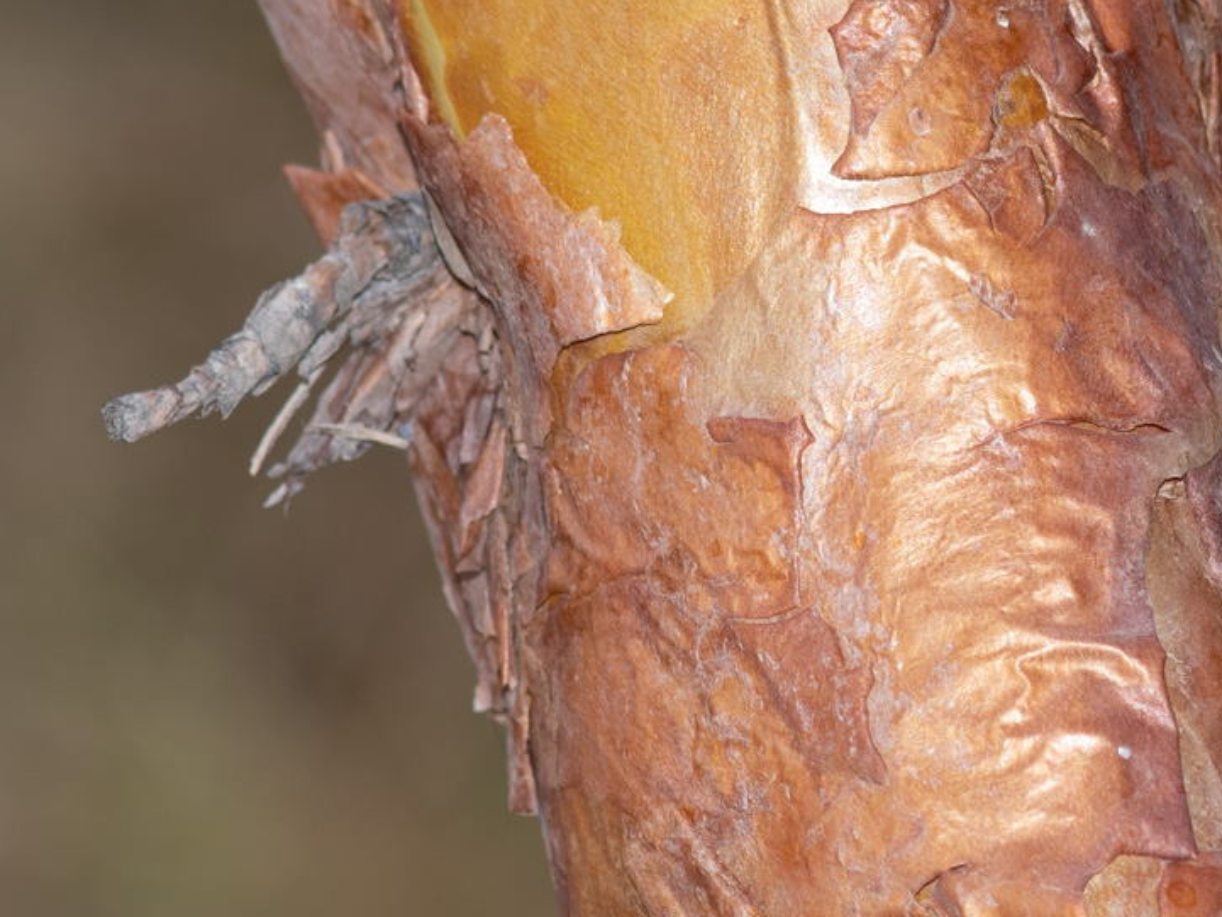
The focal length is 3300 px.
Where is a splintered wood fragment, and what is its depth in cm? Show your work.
Pixel: (297, 319)
Endpoints: (116, 439), (429, 224)
Size in the image = √((429 - 116)² + (439 - 224)²) = 380 px
Physical size ≈ 2.4 cm
Depth = focal length × physical size / size in the image = 3300 × 2.4 / 380 = 20.8 cm
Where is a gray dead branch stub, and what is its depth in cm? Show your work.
Pixel: (321, 333)
Endpoints: (116, 438), (443, 266)
Size in the image = √((443 - 116)² + (438 - 266)²) = 369 px
Physical size ≈ 2.4 cm
Depth = focal length × physical size / size in the image = 3300 × 2.4 / 369 = 21.5 cm
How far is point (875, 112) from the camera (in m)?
0.186
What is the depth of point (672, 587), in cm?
18.9
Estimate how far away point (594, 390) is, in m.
0.192
